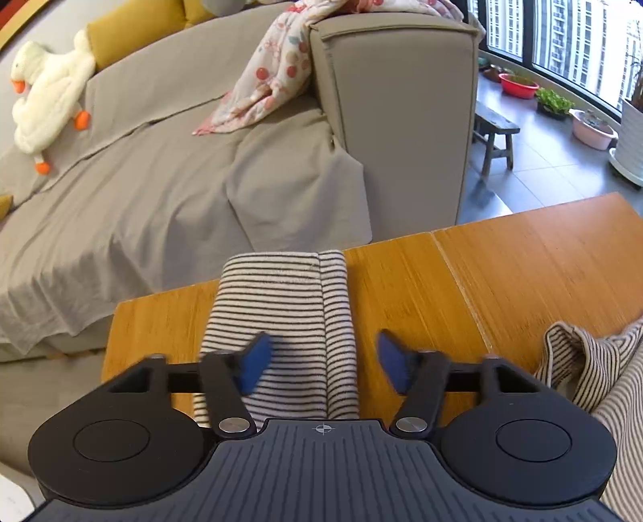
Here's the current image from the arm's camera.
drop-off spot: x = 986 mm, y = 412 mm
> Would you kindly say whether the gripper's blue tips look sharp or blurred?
The blue tips of the gripper look blurred.
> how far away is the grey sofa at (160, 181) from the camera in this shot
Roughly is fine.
50 centimetres
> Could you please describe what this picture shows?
A black gripper with blue tips is held over a wooden table with striped fabric on it, with a covered sofa, a white plush bird and potted plants by a window beyond.
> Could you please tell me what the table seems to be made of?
The table seems to be made of wood.
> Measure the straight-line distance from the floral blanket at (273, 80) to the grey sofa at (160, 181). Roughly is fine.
30 centimetres
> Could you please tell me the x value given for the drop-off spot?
986 mm
